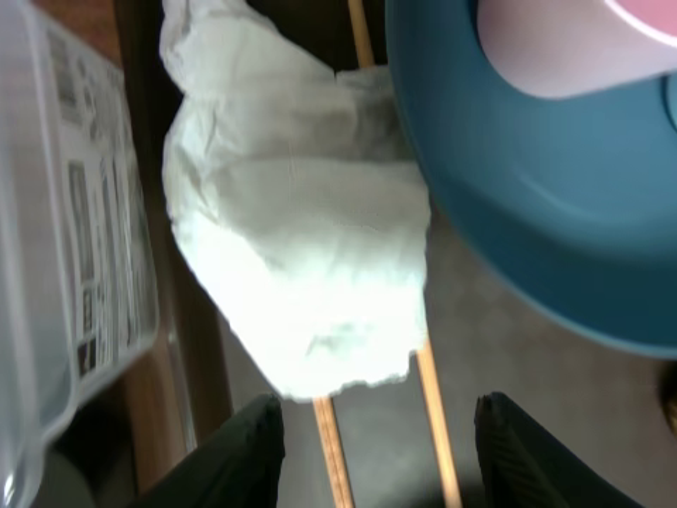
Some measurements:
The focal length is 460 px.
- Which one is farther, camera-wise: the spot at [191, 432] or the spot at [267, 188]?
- the spot at [191, 432]
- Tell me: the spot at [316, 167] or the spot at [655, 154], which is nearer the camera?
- the spot at [316, 167]
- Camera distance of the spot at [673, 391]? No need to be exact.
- 18 centimetres
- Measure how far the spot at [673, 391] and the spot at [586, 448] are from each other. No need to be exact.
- 5 centimetres
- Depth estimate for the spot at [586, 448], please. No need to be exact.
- 19 centimetres
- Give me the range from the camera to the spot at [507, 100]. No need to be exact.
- 17 centimetres
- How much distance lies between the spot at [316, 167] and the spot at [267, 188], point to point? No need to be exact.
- 2 centimetres
